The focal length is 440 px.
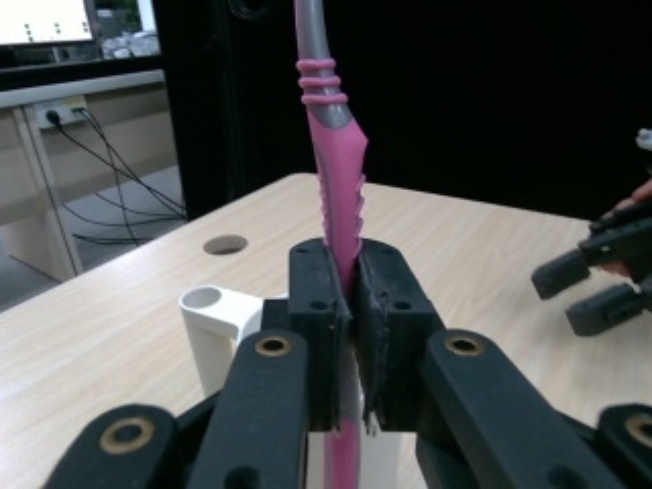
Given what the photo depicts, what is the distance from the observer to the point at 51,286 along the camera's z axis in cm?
158.2

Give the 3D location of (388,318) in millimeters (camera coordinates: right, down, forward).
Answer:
(10, 12, 75)

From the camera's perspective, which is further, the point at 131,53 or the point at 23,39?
the point at 131,53

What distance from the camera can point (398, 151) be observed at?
123.2cm

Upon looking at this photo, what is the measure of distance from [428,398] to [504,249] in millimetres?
414

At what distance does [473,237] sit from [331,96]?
43.6 cm

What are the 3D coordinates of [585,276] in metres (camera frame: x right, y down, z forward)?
(0.189, 0.023, 0.330)

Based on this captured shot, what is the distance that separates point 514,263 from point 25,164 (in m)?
1.43

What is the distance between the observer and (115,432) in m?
0.05

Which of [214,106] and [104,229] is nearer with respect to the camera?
[214,106]

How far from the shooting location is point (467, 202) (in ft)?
1.85

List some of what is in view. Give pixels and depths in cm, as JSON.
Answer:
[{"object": "toothbrush", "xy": [337, 192], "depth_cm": 8.2}, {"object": "cup", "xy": [214, 331], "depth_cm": 20.5}]

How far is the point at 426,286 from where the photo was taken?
401 millimetres

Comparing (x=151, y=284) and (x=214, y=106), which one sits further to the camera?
(x=214, y=106)

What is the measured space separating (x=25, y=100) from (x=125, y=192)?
0.74m

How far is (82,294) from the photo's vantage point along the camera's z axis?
1.322ft

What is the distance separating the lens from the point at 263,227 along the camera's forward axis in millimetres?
524

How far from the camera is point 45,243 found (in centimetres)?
152.9
